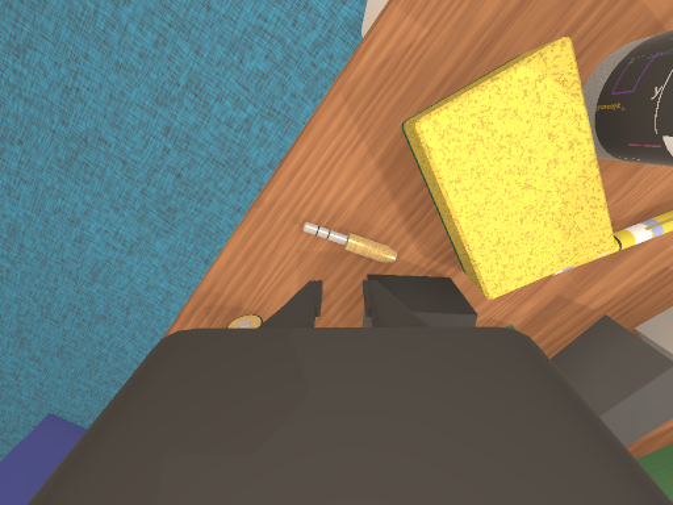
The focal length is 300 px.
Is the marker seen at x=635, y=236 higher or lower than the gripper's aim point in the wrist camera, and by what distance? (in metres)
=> 0.006m up
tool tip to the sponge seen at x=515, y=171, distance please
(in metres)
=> 0.103m
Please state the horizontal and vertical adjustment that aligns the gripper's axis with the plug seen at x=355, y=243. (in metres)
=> 0.009m to the right and 0.000m up
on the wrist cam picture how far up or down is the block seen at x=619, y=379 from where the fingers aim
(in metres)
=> 0.081m down
